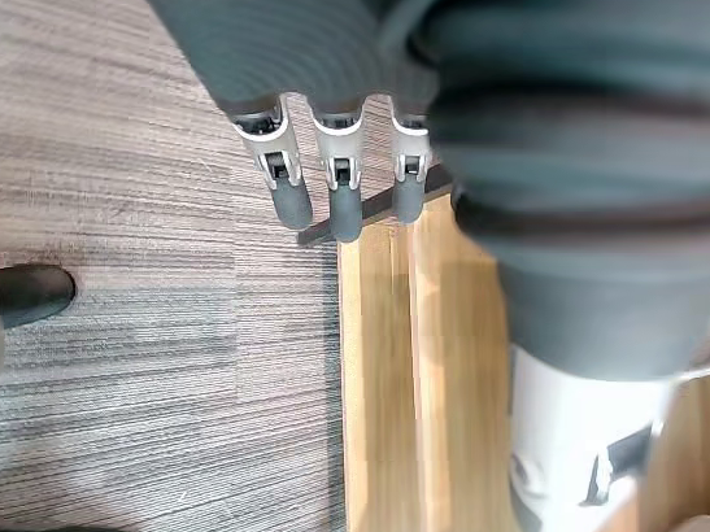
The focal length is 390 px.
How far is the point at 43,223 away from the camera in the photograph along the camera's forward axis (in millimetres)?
472

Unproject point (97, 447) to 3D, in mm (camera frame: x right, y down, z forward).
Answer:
(-309, 219, 473)

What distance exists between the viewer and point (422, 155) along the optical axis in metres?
0.14

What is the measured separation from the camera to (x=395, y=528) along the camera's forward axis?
546 mm

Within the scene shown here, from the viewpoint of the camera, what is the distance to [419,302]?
0.40 metres

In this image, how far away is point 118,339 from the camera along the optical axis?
0.49 m

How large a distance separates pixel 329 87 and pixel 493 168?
0.137 feet

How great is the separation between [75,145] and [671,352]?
0.60 metres

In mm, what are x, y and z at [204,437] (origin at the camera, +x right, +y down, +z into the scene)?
(-205, 235, 531)

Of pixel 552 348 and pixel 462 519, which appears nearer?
pixel 552 348

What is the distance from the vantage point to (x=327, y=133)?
0.13 m

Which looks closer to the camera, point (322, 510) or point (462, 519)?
point (462, 519)

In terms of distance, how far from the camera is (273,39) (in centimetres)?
6.7

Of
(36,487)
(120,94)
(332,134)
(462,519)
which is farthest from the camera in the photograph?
(120,94)

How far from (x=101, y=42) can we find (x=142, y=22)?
60 millimetres

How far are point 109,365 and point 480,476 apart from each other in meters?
0.45

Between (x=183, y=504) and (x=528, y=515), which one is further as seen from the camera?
(x=183, y=504)

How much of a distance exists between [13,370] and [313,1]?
560 millimetres

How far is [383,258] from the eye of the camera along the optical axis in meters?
0.58

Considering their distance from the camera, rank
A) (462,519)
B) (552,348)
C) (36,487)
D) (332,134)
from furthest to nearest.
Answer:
(36,487), (462,519), (332,134), (552,348)

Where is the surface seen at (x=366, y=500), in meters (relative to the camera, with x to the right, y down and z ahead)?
(0.017, 0.327, 0.531)

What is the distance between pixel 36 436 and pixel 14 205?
26.4 centimetres

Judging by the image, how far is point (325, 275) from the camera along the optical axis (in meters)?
0.64
